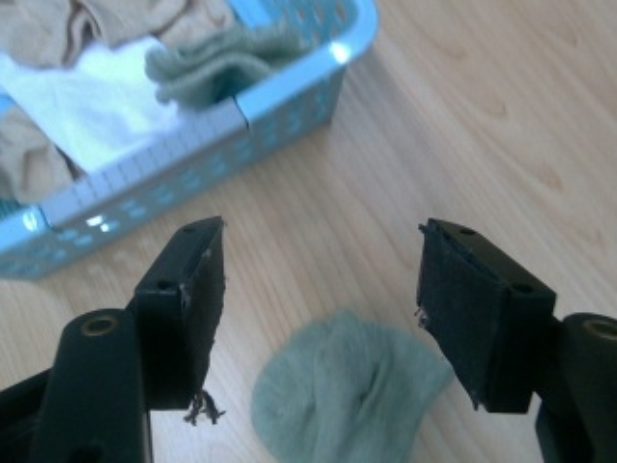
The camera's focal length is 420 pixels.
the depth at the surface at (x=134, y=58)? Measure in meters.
roughly 0.228 meters

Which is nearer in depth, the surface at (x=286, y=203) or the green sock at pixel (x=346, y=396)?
the green sock at pixel (x=346, y=396)

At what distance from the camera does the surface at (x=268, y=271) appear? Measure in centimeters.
roughly 22.0 centimeters

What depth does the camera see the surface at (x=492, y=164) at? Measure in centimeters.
roughly 23.8 centimeters

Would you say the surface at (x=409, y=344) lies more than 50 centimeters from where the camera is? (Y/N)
N

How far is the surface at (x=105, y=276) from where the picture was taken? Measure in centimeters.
roughly 21.7 centimeters

